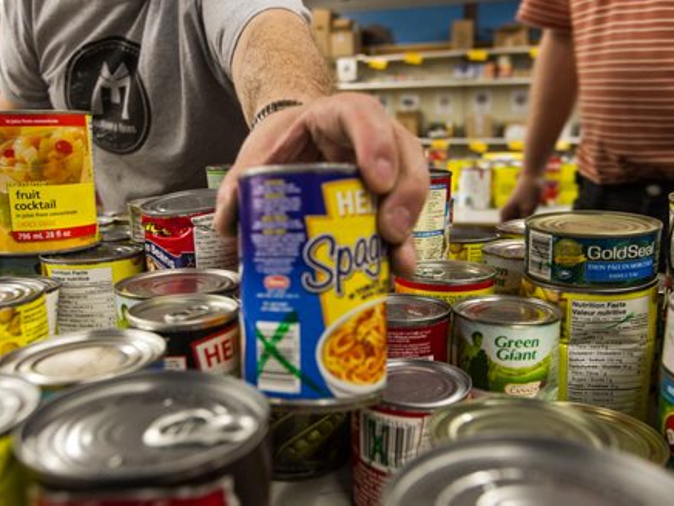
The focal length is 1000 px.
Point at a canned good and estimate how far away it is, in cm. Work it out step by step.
Position in the image: (313, 284)
Endpoints: (301, 164), (326, 404)
Size in the image = sqrt((326 - 301)^2 + (404 - 164)^2) = 241 px
Physical size ≈ 11.1 cm
Distance = focal length * physical size / size in the image = 1000 * 11.1 / 241 = 46.1 cm
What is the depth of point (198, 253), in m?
0.619
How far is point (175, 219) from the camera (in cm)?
61.6
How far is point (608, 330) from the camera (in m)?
0.548
